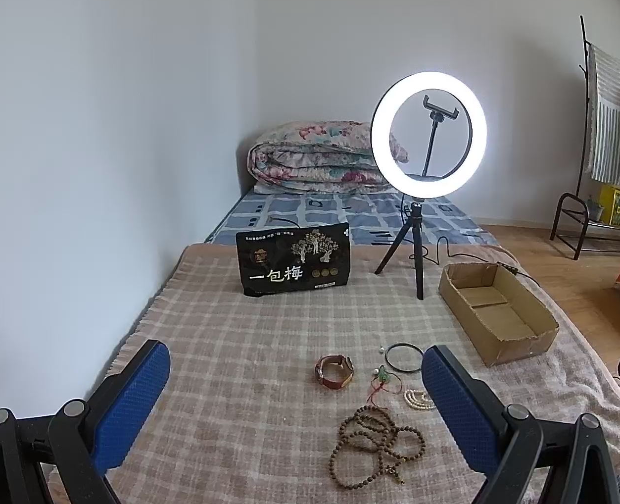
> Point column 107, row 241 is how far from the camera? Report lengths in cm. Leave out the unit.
46.5
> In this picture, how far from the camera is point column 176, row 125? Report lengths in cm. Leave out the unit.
71.2
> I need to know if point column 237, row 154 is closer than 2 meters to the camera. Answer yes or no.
yes
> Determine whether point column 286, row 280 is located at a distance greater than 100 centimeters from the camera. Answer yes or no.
no
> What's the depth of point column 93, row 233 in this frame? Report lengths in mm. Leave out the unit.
424
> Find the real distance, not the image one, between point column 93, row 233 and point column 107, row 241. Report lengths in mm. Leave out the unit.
43
